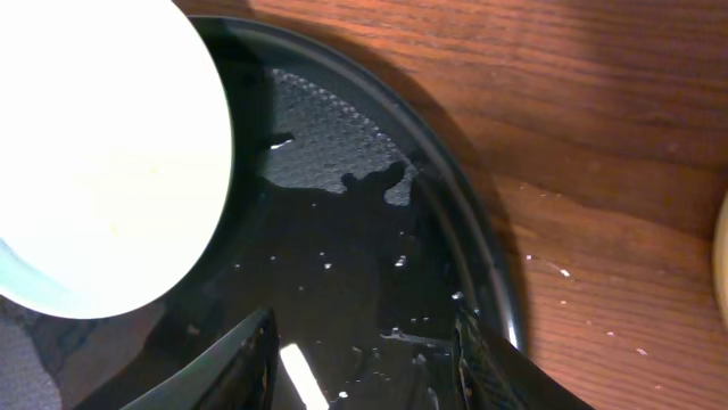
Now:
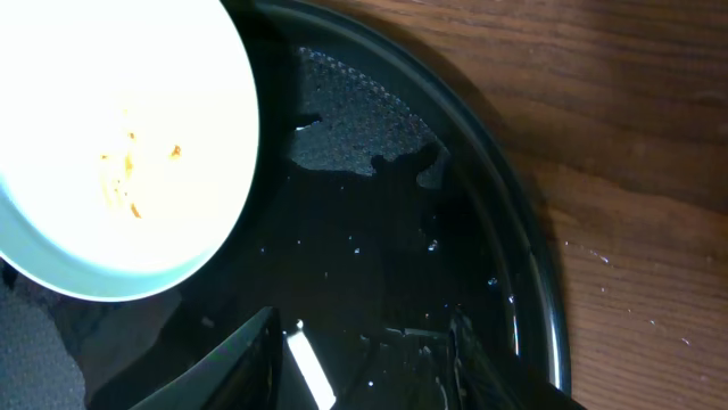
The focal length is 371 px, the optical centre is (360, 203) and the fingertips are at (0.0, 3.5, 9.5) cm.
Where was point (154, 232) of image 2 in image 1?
[135, 249]
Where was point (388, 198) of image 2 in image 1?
[358, 215]
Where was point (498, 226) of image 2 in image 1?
[462, 241]
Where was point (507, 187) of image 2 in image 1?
[469, 203]
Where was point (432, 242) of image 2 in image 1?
[400, 257]
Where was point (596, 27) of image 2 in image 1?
[553, 52]
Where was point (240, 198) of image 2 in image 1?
[216, 212]
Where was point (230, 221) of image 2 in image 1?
[205, 238]
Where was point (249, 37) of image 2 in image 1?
[223, 57]
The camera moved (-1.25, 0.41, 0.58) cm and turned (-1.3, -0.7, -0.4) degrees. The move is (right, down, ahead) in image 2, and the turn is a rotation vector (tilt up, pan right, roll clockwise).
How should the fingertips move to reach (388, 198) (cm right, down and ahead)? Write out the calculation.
Match in image 1: (358, 215)
Lens distortion: small
Without the rotation = (358, 215) rotated by (1.3, 0.7, 0.4) degrees = (362, 207)
Parallax in x = 362 − 388 = -26 px
Pixels from centre = 362 − 360 = 2 px
Depth = (focal length × move right − pixels from centre × move ahead) ÷ parallax = (371 × (-1.25) − 2 × 0.58) ÷ (-26) = (-463.75 − 1.16) ÷ (-26) = -464.91 ÷ (-26) = 17.9 cm
Right of the camera = (x − centre x) × depth ÷ focal length = (388 − 360) × 17.9 ÷ 371 = 1.4 cm
Down from the camera = (y − centre y) × depth ÷ focal length = (198 − 203) × 17.9 ÷ 371 = -0.2 cm
Offset = (right, down, depth) − fingertips = (1.4, -0.2, 17.9) − (0.0, 3.5, 9.5) = (1.4, -3.7, 8.4) cm
Would closing now pinch that exact spot? no
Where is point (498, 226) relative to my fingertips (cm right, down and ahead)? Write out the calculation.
Match in image 1: (462, 241)
Lens distortion: small
Without the rotation = (462, 241) rotated by (1.3, 0.7, 0.4) degrees = (466, 233)
Parallax in x = 466 − 498 = -32 px
Pixels from centre = 466 − 360 = 106 px
Depth = (focal length × move right − pixels from centre × move ahead) ÷ parallax = (371 × (-1.25) − 106 × 0.58) ÷ (-32) = (-463.75 − 61.48) ÷ (-32) = -525.23 ÷ (-32) = 16.4 cm
Right of the camera = (x − centre x) × depth ÷ focal length = (498 − 360) × 16.4 ÷ 371 = 6.1 cm
Down from the camera = (y − centre y) × depth ÷ focal length = (226 − 203) × 16.4 ÷ 371 = 1.0 cm
Offset = (right, down, depth) − fingertips = (6.1, 1.0, 16.4) − (0.0, 3.5, 9.5) = (6.1, -2.5, 6.9) cm
Would closing now pinch that exact spot? no
